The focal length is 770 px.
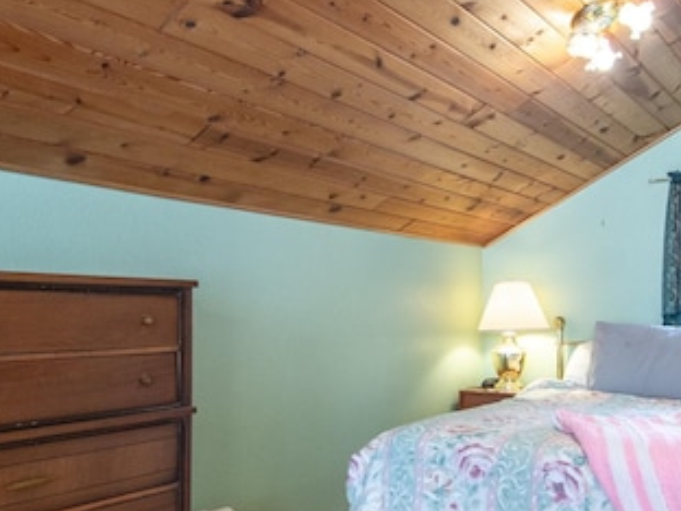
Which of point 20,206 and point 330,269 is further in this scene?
point 330,269

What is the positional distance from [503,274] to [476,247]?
224 mm

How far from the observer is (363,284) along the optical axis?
12.1 feet

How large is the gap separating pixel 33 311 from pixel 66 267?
672mm

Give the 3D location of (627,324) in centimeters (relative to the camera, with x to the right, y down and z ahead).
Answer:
(147, 35, 387)

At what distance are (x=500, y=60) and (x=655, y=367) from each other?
1.67 m

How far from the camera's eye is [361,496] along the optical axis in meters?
2.66

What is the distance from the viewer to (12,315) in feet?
5.63

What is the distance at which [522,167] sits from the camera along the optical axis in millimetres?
3804

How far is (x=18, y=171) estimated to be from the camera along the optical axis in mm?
2305

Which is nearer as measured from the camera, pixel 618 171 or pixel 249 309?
pixel 249 309

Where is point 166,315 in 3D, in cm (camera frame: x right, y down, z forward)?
(-46, 16, 207)

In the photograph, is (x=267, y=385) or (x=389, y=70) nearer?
(x=389, y=70)

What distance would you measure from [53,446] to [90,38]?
0.98m

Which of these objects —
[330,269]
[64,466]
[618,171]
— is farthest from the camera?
[618,171]

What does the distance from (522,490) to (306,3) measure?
157 cm

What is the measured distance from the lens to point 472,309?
4.62 metres

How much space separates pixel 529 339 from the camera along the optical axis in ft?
14.7

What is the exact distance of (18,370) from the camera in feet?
5.63

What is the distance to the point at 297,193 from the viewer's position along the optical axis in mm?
3137

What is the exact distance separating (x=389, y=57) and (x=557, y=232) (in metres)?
2.27

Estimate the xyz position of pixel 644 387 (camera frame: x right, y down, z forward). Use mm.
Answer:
(1421, 617, 3506)

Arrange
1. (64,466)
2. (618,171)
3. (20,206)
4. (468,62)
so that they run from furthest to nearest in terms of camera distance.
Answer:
(618,171), (468,62), (20,206), (64,466)
